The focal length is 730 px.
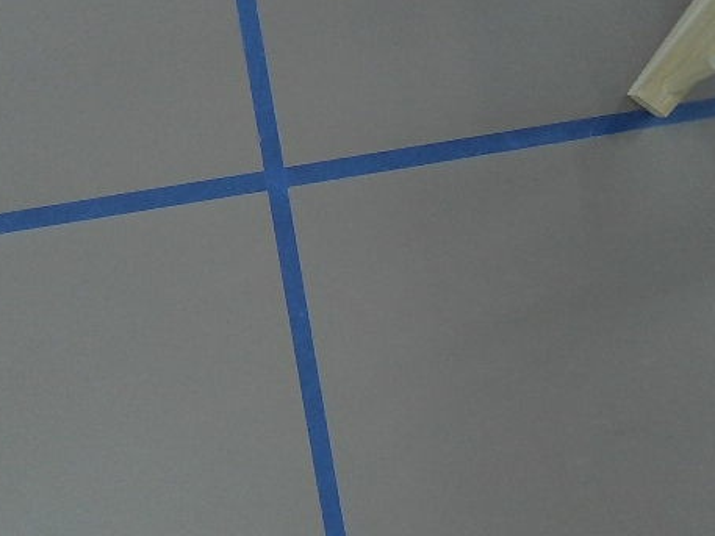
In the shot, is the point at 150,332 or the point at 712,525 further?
the point at 712,525

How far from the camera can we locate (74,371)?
0.345m

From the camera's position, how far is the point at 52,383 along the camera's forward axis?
0.344 metres

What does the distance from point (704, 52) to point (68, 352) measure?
1.098 feet

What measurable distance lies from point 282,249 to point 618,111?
0.180 m

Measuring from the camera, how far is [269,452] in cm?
35.5

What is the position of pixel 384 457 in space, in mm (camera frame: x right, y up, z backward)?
(13, -93, -361)

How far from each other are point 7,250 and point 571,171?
27.9cm

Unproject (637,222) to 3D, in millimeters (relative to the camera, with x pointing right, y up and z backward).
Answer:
(138, 23, -372)

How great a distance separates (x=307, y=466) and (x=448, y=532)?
0.077 meters

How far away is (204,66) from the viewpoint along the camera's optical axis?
0.349 m

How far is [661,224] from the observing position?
37.3 cm

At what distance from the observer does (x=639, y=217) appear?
372mm

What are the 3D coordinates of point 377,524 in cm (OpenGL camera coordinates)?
(1.0, -12.7, -36.1)

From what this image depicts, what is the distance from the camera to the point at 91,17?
1.125ft

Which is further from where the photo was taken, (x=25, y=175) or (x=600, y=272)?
(x=600, y=272)

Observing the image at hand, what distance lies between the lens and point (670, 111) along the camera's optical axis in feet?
1.219

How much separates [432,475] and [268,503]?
0.269ft

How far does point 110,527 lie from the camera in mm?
348

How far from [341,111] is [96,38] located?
0.124m
